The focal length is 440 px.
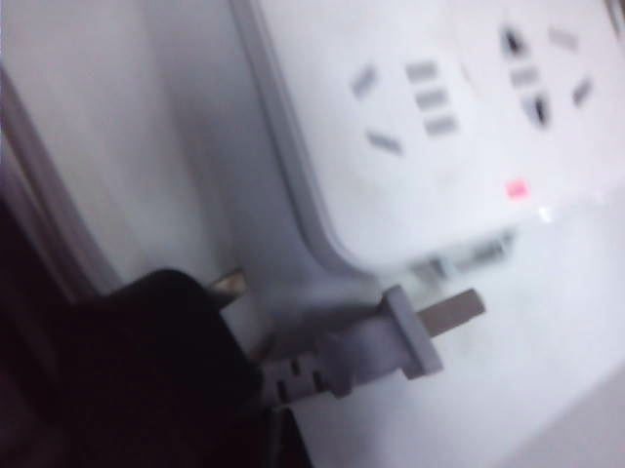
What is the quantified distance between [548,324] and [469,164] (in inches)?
2.47

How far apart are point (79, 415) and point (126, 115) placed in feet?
0.232

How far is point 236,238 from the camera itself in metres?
0.114

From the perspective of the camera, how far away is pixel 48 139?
0.108 metres

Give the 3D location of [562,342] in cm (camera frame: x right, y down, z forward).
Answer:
(7.1, 3.2, 13.1)

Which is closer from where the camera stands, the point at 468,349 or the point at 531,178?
the point at 531,178

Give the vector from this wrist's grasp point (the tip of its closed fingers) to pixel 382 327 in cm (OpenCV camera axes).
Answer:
(2.3, -1.7, 0.7)

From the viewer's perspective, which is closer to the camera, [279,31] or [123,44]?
[279,31]

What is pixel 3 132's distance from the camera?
0.346 feet

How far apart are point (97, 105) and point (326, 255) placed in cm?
6.9

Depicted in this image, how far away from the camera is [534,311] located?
0.130 metres

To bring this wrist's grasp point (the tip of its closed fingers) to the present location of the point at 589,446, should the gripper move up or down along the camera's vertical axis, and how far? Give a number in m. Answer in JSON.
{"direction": "down", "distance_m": 0.023}

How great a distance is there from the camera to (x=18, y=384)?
8.3 cm

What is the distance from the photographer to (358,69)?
0.315ft

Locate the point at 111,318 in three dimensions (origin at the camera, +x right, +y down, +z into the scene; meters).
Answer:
(-0.038, 0.015, 0.082)

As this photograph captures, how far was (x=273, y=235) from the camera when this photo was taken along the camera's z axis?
0.116m

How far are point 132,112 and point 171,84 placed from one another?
0.041 ft

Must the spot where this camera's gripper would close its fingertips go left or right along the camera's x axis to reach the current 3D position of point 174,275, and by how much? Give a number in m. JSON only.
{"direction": "left", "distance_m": 0.021}

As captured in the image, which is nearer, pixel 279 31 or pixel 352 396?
pixel 279 31

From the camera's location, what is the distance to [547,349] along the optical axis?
129 mm

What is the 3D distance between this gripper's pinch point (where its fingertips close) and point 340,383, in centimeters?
1.5

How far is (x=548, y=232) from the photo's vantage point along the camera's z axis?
13.5 centimetres

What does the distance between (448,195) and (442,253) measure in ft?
0.042

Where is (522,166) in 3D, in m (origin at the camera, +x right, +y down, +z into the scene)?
(0.046, -0.016, 0.102)

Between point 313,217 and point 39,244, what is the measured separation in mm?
59
